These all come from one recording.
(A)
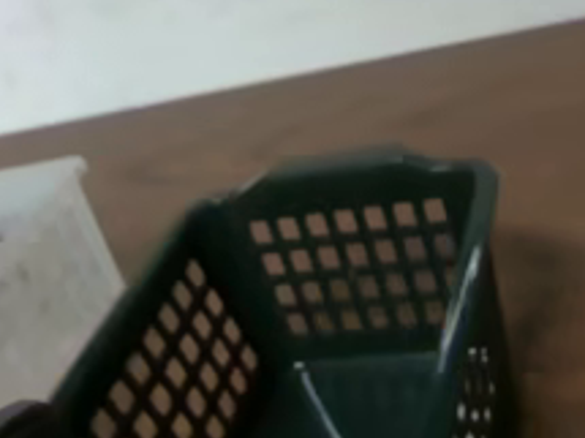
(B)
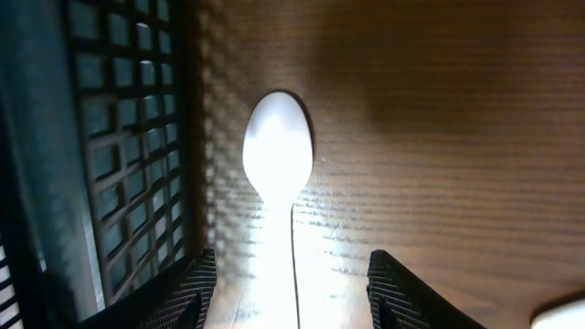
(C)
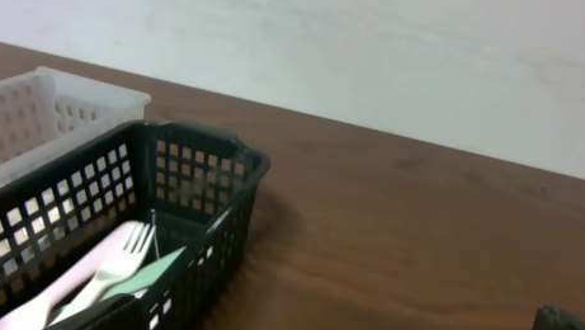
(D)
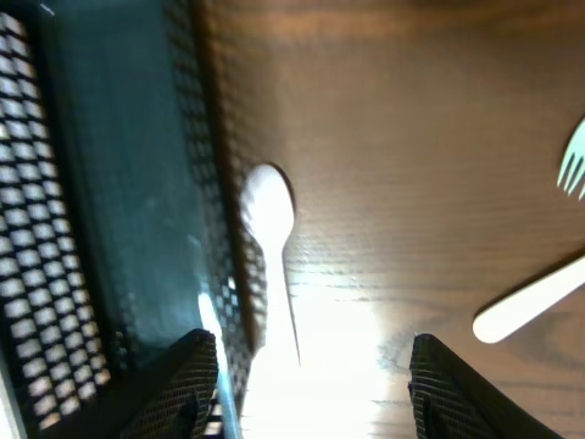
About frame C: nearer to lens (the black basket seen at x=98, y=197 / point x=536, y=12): the black basket seen at x=98, y=197
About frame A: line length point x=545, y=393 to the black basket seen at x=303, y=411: 102 millimetres
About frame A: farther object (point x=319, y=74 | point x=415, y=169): point x=319, y=74
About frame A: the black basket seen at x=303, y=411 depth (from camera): 375 millimetres
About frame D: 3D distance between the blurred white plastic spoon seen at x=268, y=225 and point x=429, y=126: 121 millimetres
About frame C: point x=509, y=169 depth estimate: 555 millimetres
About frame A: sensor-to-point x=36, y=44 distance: 704 millimetres
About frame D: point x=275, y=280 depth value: 274 millimetres
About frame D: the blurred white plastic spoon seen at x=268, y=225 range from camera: 266 millimetres
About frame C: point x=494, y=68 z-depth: 527 millimetres
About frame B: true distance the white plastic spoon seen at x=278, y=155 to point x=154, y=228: 64 millimetres
